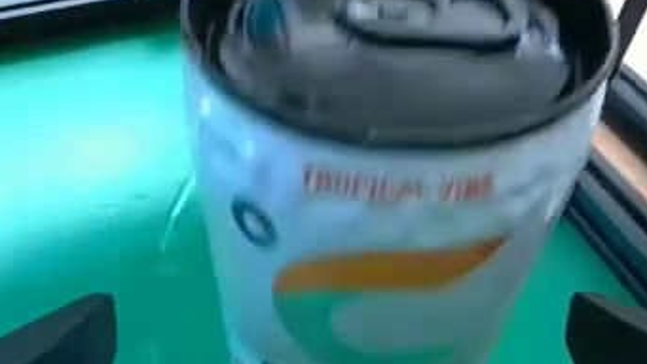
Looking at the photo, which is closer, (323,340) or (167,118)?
(323,340)

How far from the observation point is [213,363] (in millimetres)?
211

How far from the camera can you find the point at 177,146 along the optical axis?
0.288 m

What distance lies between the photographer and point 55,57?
13.13 inches

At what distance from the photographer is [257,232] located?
3.32 inches

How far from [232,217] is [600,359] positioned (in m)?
0.063

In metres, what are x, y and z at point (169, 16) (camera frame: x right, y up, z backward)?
(-0.089, 0.095, -0.359)

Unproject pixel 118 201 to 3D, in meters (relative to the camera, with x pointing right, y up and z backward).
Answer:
(-0.089, -0.009, -0.264)

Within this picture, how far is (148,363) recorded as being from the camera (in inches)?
8.29

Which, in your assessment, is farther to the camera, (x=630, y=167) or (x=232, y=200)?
(x=630, y=167)

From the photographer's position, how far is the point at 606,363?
97mm

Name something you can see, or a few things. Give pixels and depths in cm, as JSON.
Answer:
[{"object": "white can", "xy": [395, 224], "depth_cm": 7.6}]

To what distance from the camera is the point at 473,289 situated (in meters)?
0.088

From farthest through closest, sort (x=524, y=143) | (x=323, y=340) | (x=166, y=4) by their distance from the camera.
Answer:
(x=166, y=4) → (x=323, y=340) → (x=524, y=143)

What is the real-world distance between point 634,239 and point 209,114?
8.12 inches

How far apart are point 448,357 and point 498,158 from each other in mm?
42

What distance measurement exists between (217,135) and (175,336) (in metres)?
0.157

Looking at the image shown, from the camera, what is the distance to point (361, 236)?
7.8 cm
